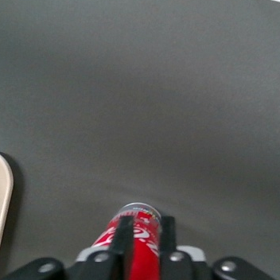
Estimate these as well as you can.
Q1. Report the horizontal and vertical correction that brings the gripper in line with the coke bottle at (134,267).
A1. left 4 millimeters and down 17 millimeters

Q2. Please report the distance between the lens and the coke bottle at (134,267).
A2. ~154 millimeters

